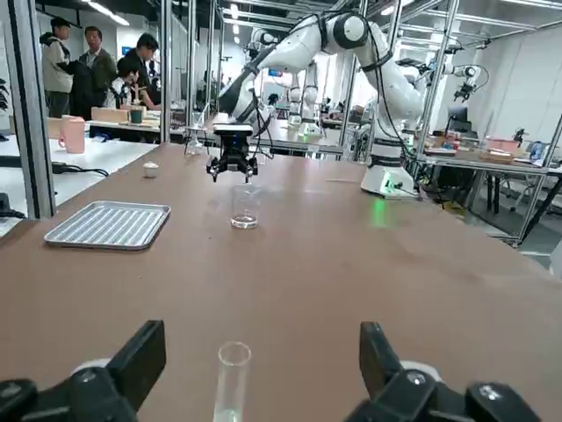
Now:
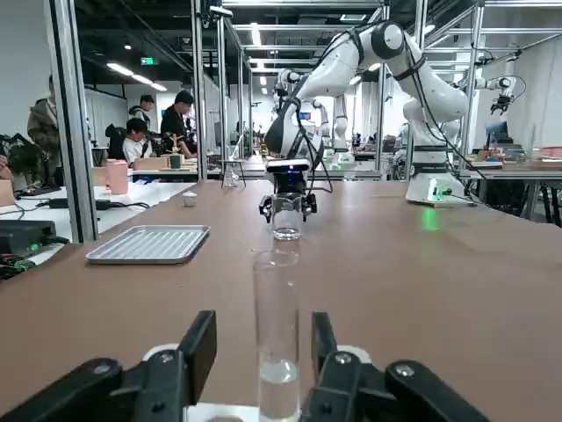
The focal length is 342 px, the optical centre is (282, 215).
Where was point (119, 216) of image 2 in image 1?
[76, 185]
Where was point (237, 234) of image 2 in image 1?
[197, 217]
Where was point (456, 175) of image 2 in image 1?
[409, 169]
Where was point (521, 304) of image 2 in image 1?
[434, 313]
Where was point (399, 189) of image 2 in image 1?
[356, 174]
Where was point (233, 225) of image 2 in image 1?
[193, 206]
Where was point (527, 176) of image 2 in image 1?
[475, 166]
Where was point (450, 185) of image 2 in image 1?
[402, 179]
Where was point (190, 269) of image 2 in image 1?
[151, 257]
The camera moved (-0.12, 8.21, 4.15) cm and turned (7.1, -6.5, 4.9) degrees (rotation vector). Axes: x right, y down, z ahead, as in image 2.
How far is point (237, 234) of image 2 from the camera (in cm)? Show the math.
In image 1: (197, 217)
Lens distortion: small
Without the rotation = (197, 217) rotated by (-7.1, 6.5, -4.9) degrees = (239, 265)
Shift in y = 265 - 234 = 31 px
Pixels from centre = 265 - 215 = 50 px
Depth = (focal length × move down - pixels from centre × move ahead) / shift = (342 × 8.21 - 50 × 4.15) / 31 = (2807.82 - 207.5) / 31 = 2600.32 / 31 = 83.9 cm
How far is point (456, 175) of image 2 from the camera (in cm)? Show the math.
In image 1: (409, 169)
Lens distortion: small
Without the rotation = (409, 169) rotated by (-7.1, 6.5, -4.9) degrees = (451, 198)
Shift in y = 198 - 175 = 23 px
Pixels from centre = 198 - 215 = -17 px
Depth = (focal length × move down - pixels from centre × move ahead) / shift = (342 × 8.21 - (-17) × 4.15) / 23 = (2807.82 - (-70.55)) / 23 = 2878.37 / 23 = 125.1 cm
